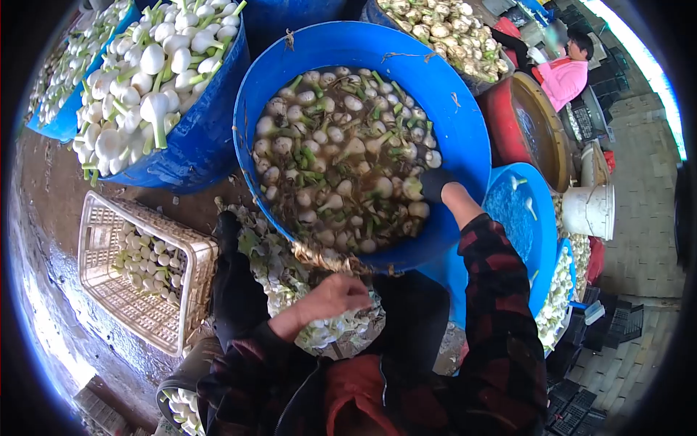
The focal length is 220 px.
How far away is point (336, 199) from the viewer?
55.6 cm

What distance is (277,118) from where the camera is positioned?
52.0 cm

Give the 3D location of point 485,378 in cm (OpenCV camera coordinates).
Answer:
(15.0, 18.0, 16.5)

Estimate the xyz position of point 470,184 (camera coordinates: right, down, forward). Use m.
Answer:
(0.336, -0.087, 0.561)

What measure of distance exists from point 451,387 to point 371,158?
0.547 meters

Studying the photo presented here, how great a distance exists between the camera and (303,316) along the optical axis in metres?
0.306

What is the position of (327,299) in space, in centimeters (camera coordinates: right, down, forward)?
(-3.4, 12.5, 31.9)

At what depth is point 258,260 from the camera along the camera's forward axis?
0.688m

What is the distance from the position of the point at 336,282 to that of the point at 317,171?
0.307 m

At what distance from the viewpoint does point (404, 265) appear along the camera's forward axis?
43.7 cm

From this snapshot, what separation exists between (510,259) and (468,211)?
13.3cm

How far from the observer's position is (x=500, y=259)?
0.989 ft

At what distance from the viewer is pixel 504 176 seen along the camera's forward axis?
0.590 metres

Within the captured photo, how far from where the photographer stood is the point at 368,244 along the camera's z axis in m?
0.576

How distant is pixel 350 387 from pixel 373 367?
0.102 m

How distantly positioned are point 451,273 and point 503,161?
0.540 metres

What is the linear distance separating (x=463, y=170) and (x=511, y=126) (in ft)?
1.051

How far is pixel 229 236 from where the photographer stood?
65.8cm
